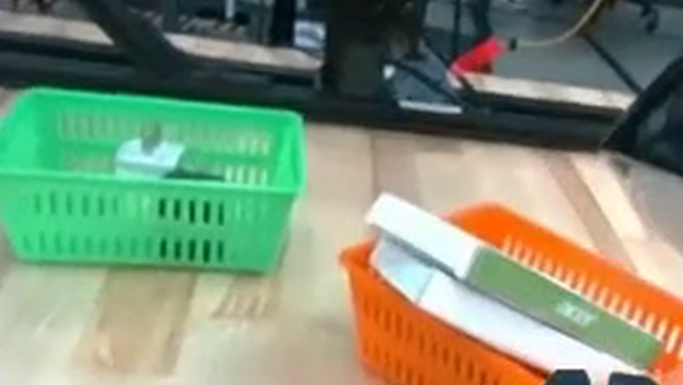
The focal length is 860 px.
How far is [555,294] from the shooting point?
0.322 metres

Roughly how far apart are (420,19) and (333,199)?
18.1 cm

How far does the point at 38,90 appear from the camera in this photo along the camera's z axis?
1.710ft

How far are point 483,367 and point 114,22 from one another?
422 millimetres

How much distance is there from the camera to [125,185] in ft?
1.458

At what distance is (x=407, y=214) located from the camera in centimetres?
35.1

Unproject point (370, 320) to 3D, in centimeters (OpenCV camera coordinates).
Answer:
(1.4, 5.8, 39.3)

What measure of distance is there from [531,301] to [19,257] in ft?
0.881

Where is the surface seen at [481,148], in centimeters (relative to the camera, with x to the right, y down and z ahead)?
(10.9, -3.4, 66.5)

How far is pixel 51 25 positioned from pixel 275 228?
1.203 ft

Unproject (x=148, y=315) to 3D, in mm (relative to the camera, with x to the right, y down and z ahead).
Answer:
(-88, 59, 434)

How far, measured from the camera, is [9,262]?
1.523 ft

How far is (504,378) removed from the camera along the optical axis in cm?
33.3

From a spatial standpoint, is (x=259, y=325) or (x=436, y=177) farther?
(x=436, y=177)

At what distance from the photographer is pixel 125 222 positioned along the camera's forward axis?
45.5 cm

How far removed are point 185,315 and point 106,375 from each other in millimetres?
55

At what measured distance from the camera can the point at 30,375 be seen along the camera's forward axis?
38.8 cm

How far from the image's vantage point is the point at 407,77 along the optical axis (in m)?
0.677

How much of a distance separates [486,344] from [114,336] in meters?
0.179
